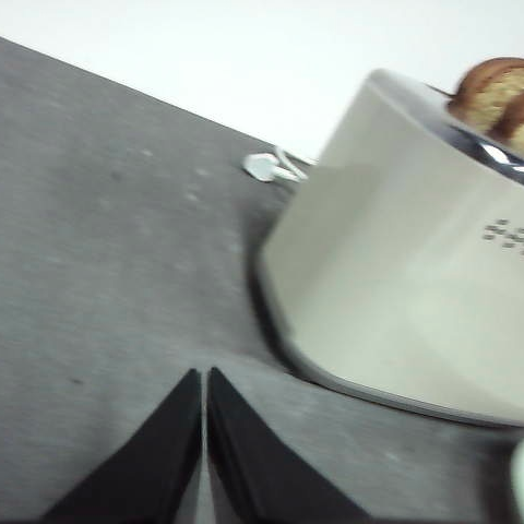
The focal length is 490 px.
A guess about which side of the toaster at (401,264) the bread at (496,81) is on turned out incorrect. Which side was guessed, left or right? -> left
If the gripper closed right now aiming at the toaster at (401,264), on which side of the gripper, from the camera's view, would the toaster at (401,264) be left behind, left or right? -> right
Taking rightward in the camera view as positive, is the sideways position of the bread at (496,81) minus that of the gripper negative or positive? -> positive
A graduated filter darkens the photo progressively toward its bottom edge. Which of the toaster at (401,264) or the bread at (496,81) gets darkened more? -> the toaster
